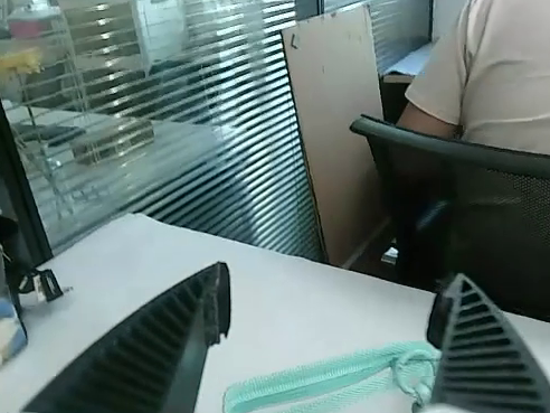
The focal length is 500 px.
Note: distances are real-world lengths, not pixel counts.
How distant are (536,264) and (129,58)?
0.72 m

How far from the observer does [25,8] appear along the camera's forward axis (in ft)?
2.39

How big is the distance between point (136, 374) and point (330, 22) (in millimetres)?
1139

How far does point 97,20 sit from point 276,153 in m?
0.59

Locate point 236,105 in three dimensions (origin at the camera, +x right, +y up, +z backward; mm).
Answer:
(-89, 231, -1150)

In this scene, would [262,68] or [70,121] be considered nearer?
[70,121]

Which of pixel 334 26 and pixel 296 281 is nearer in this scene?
pixel 296 281

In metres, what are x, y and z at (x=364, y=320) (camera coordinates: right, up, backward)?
(0.103, -0.131, -0.582)

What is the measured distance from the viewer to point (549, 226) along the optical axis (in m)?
0.59

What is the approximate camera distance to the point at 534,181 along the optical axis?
1.853ft

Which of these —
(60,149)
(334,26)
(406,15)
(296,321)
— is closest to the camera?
(296,321)

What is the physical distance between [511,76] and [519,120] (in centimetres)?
5.5

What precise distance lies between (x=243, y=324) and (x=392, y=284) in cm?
19.2

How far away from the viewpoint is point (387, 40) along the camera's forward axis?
5.466 ft

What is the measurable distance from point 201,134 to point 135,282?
460 millimetres

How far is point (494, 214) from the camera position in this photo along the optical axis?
62.1cm

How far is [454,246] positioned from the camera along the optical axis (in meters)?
0.69

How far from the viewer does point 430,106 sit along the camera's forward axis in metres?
0.73

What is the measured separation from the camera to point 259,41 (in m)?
1.18

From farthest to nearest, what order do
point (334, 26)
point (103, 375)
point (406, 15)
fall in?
1. point (406, 15)
2. point (334, 26)
3. point (103, 375)

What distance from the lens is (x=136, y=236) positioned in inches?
31.52

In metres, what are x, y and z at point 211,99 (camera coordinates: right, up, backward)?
(-0.136, 0.232, -1.080)

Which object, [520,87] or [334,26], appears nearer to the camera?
[520,87]
